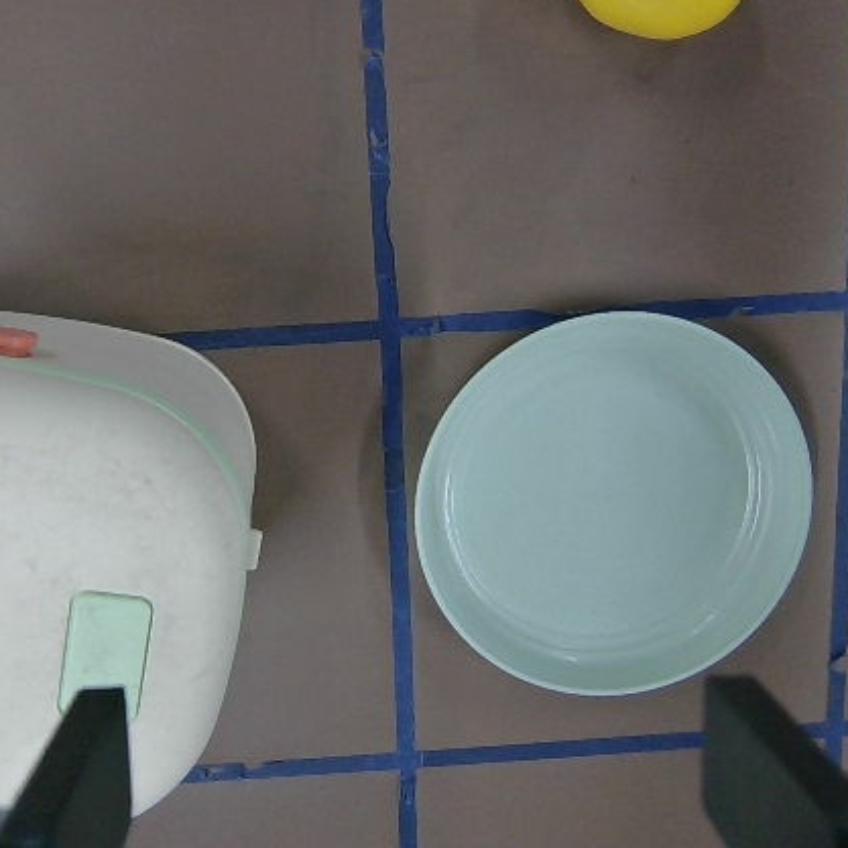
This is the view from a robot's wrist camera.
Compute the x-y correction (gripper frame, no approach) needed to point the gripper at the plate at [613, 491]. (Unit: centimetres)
You'd move 12.7 centimeters to the right and 3.9 centimeters down.
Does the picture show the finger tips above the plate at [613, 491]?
No.
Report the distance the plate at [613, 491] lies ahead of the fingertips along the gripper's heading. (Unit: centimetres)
32.1 centimeters in the pointing direction.
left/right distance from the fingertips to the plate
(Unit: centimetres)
About 12.7 centimeters to the right.
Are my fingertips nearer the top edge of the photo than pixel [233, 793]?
Yes.
